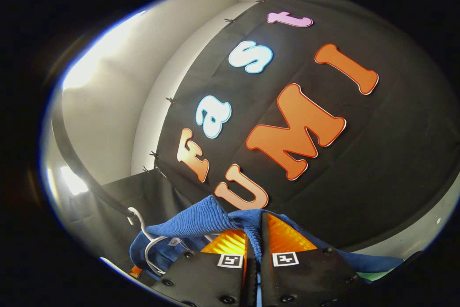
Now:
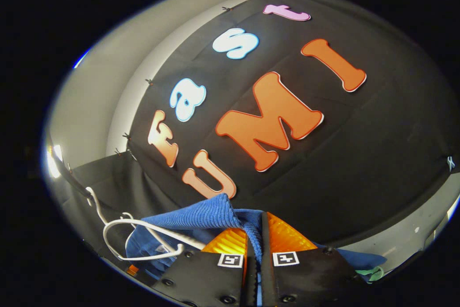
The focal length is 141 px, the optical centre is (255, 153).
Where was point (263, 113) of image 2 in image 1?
[289, 124]
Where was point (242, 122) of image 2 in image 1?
[271, 134]
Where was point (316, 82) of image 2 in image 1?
[334, 89]
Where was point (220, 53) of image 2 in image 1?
[238, 68]
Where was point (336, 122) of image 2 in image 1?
[358, 126]
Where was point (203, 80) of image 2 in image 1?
[227, 97]
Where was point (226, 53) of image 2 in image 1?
[243, 68]
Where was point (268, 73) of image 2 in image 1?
[289, 85]
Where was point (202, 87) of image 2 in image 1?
[227, 104]
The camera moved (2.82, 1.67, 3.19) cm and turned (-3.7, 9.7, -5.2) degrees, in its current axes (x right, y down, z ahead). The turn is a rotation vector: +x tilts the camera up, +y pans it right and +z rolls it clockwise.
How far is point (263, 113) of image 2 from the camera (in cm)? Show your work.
Match in image 1: (289, 124)
Lens distortion: too large to triangulate
Depth by eye: about 51.0 cm
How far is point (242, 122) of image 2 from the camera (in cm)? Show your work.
Match in image 1: (271, 134)
Lens distortion: too large to triangulate
Depth by eye: about 53.9 cm
